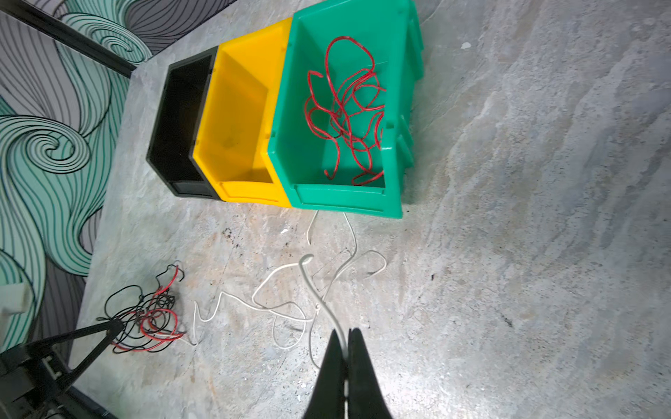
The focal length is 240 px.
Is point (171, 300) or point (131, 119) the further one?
point (131, 119)

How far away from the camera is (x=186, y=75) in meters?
0.356

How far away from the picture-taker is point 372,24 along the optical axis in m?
0.216

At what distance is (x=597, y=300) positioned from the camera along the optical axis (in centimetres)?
16.0

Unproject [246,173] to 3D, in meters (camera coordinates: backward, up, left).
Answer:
(-0.332, 0.044, 0.139)

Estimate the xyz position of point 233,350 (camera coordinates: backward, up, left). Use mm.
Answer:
(-301, -172, 142)

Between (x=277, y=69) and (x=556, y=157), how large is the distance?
0.256 m

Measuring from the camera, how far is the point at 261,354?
0.280m

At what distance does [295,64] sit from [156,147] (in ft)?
0.831

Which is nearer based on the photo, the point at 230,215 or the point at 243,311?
the point at 243,311

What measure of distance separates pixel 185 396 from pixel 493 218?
1.438ft

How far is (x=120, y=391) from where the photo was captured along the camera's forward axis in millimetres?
401

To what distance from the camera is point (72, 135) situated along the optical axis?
22.74 inches

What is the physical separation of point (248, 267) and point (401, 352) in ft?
0.696

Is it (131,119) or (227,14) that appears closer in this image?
(227,14)

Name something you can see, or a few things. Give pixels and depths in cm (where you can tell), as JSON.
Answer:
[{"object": "white cable", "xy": [306, 258]}, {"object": "green bin", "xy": [348, 201], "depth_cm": 21.9}]

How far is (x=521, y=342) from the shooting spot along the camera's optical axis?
0.175 meters

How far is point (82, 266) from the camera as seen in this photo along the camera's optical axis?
57.7 cm
